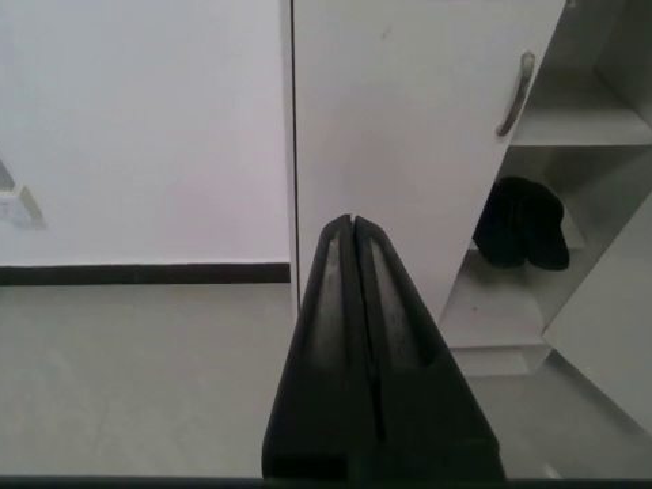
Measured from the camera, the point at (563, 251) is 0.822 metres away.
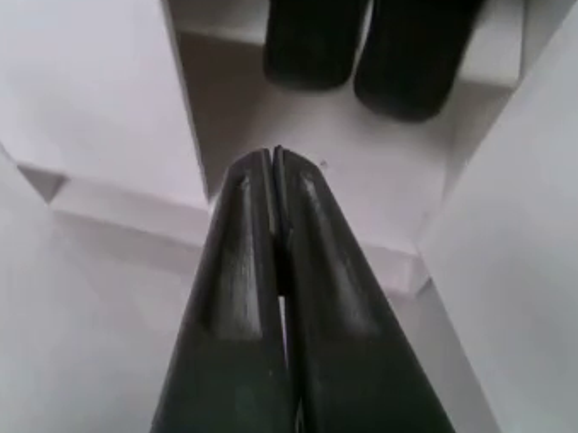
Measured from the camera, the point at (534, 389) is 0.501 metres away.
